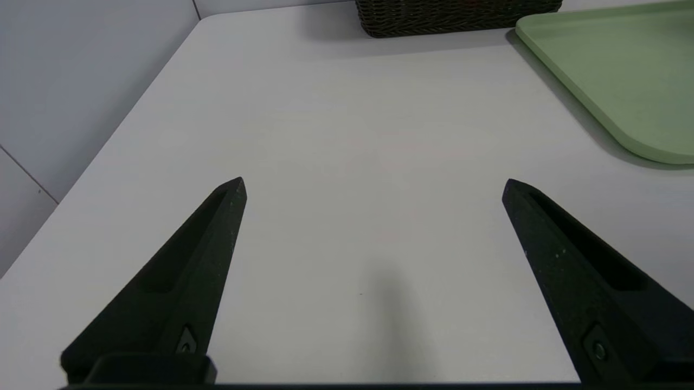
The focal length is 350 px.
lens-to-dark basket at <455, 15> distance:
0.415 m
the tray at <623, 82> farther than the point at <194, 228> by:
0.227 m
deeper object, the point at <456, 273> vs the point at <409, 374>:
The point at <456, 273>
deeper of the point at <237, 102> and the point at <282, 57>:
The point at <282, 57>
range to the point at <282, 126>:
0.321 m
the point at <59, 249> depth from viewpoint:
0.241 m
